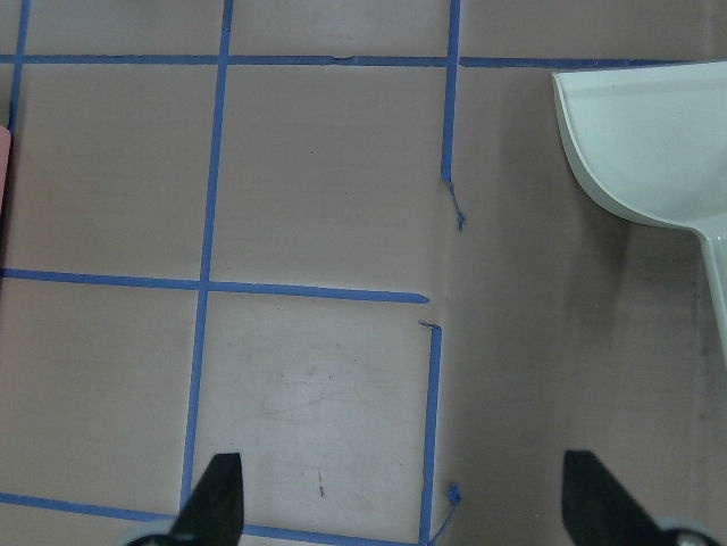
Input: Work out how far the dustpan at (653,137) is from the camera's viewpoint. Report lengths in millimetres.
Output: 503 millimeters
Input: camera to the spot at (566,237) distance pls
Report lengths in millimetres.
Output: 507 millimeters
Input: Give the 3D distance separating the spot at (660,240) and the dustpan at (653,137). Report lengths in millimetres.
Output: 100 millimeters
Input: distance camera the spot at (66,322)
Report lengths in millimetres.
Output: 558 millimeters
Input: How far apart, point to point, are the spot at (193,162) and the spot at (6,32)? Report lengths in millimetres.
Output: 277 millimeters
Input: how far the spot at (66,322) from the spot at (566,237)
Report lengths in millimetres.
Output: 520 millimeters
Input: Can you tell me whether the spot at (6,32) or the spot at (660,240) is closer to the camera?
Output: the spot at (660,240)
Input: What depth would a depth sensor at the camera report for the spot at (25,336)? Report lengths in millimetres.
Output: 563 millimeters
